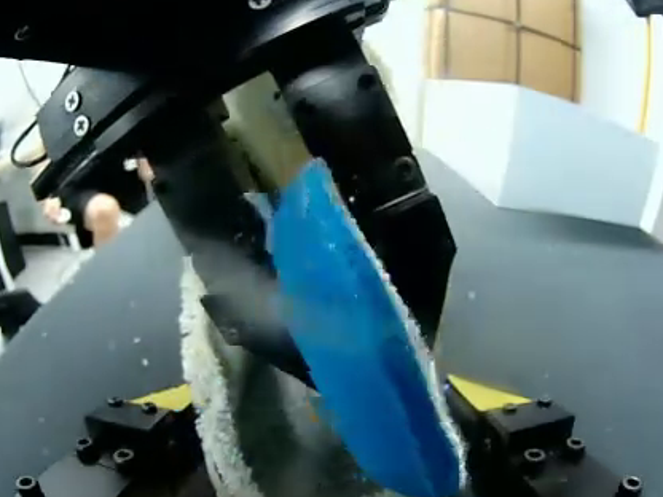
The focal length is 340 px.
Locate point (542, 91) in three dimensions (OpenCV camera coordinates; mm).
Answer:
(967, -738, 1214)

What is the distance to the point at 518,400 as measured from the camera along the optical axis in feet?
0.274

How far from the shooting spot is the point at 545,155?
0.325 m

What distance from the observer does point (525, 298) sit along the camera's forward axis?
0.196 metres

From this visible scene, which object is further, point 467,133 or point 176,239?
point 467,133

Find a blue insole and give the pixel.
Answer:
(354, 348)

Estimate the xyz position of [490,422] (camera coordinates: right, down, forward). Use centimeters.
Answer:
(4.2, 4.6, 7.3)

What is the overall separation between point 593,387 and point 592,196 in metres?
0.334

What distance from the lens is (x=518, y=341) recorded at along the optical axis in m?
0.159

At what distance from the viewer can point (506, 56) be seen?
1.167 meters

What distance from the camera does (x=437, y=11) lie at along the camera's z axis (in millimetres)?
1117

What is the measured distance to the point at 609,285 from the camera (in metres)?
0.211

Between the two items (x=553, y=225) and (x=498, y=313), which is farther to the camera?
(x=553, y=225)

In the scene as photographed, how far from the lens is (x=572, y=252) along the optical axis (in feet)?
0.860

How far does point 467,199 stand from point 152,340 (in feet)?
1.146

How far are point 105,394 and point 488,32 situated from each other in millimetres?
1630

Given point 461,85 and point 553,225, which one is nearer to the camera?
point 553,225

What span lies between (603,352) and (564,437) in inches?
5.06
